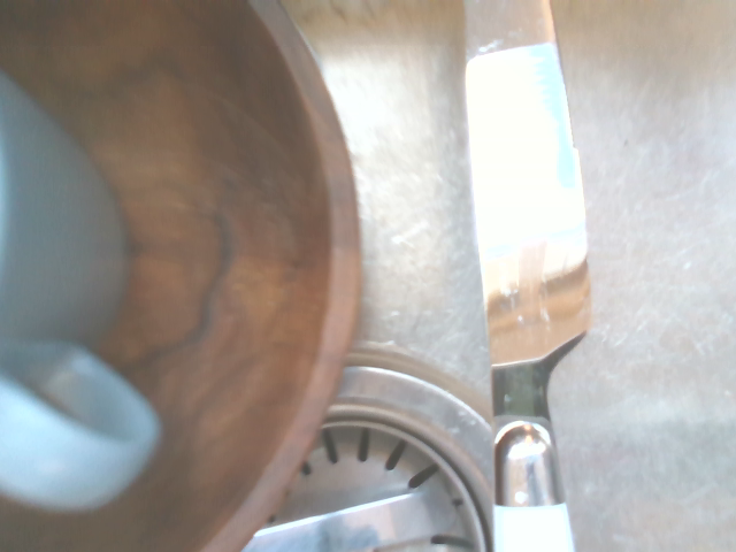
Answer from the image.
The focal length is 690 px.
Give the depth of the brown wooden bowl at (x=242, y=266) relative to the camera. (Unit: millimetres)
Depth: 182 millimetres.
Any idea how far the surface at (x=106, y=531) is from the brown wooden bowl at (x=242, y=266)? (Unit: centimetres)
Estimated: 7.1 centimetres.
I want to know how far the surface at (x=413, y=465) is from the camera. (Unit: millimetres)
About 193 millimetres.
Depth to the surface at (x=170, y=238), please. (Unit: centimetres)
It's 18.6 centimetres away.
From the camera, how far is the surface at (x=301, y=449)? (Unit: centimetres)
14.0 centimetres or so.
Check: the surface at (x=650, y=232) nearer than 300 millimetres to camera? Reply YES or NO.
YES
